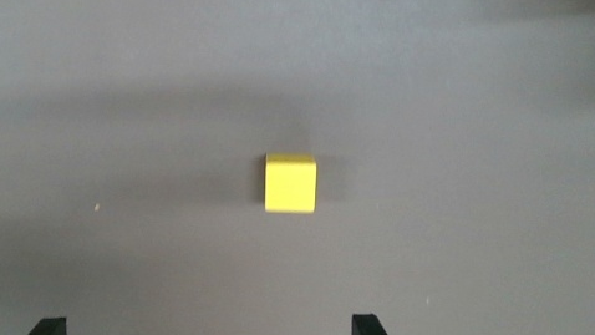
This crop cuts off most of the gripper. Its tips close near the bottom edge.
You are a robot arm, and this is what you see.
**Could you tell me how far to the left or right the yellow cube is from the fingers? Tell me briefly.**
Estimate: 6.2cm to the right.

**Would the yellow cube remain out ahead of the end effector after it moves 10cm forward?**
yep

